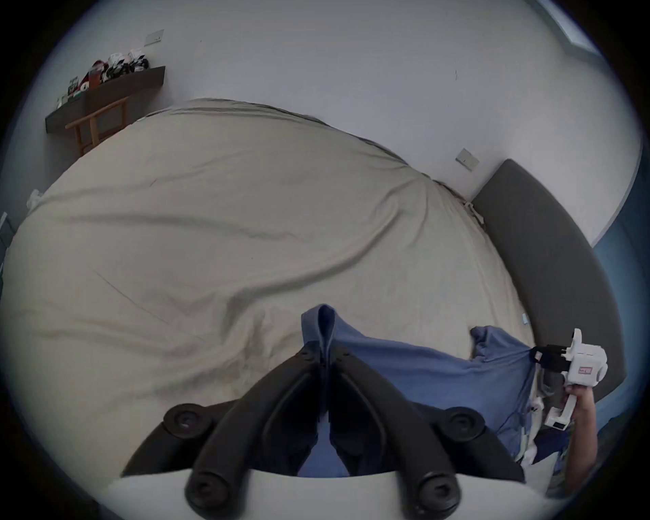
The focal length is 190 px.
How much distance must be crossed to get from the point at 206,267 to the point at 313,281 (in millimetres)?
155

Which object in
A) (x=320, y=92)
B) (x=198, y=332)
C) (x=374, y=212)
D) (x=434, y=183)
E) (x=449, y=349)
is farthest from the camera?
(x=434, y=183)

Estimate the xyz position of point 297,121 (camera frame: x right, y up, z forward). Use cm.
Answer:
(-13.2, 66.9, 77.3)

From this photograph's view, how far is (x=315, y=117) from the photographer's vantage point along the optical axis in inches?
33.72

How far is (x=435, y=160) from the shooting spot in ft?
3.170

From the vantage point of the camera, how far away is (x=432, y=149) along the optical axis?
3.020 feet

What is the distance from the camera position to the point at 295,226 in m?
0.339

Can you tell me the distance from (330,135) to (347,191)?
500 mm

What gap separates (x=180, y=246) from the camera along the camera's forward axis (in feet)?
0.756

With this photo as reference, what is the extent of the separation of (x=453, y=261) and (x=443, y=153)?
2.796 ft

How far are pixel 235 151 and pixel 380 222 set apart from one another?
16.70 inches

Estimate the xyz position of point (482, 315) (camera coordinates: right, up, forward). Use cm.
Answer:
(44.4, -15.6, 41.2)

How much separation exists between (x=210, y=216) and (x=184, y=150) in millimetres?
290

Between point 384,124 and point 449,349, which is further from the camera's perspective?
point 384,124

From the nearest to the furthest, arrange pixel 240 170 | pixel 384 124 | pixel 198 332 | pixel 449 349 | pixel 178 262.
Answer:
pixel 198 332 < pixel 178 262 < pixel 449 349 < pixel 240 170 < pixel 384 124

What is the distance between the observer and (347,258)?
0.339m

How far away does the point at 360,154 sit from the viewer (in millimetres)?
733

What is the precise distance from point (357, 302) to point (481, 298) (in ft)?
1.521

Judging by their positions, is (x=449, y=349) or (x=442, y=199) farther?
(x=442, y=199)

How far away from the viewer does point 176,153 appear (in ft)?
1.145

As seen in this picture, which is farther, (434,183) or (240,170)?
(434,183)

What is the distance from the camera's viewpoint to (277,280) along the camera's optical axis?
262 millimetres

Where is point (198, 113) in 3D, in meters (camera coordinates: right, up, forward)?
(-0.542, 0.627, 0.546)
